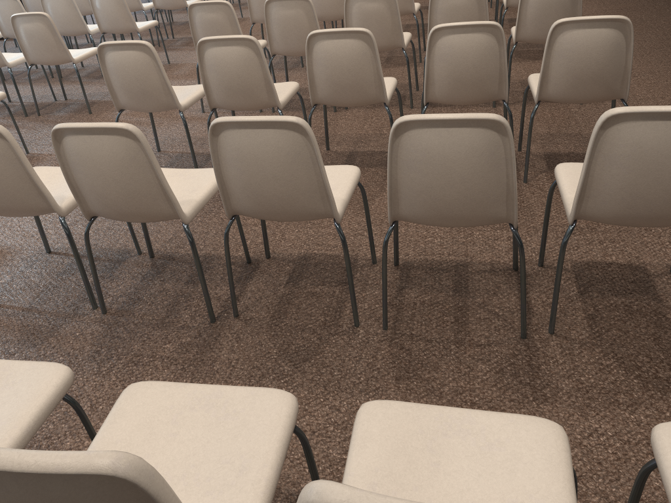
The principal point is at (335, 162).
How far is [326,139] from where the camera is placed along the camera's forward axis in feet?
12.3

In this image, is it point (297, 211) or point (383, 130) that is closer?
point (297, 211)

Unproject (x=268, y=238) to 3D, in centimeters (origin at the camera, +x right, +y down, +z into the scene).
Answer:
(-33, 38, 286)

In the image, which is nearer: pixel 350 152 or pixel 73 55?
pixel 350 152

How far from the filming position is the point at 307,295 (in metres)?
2.43

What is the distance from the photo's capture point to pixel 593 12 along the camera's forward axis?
21.5 ft

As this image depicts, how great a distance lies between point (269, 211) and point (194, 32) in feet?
9.03

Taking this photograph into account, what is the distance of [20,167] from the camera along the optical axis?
86.2 inches

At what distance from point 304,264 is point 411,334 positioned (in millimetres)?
663

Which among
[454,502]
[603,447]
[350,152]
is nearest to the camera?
[454,502]

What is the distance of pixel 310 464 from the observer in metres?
1.38

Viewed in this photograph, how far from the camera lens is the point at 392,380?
1963mm

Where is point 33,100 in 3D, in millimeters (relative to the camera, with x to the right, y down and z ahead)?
(-2911, -600, 5529)

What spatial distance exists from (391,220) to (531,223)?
1059 mm

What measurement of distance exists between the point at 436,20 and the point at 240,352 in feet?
8.85

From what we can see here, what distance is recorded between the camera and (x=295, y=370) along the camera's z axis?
6.73 ft

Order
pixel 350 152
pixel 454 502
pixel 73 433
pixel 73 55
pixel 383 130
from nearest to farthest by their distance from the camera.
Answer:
1. pixel 454 502
2. pixel 73 433
3. pixel 350 152
4. pixel 383 130
5. pixel 73 55

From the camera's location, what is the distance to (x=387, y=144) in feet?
12.4

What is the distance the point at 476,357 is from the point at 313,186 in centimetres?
83

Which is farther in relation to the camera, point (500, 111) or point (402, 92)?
point (402, 92)

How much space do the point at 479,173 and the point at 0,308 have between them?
7.14ft

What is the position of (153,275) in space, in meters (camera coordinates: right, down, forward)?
(-0.85, 0.52, 2.67)

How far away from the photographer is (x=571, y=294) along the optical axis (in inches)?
89.4
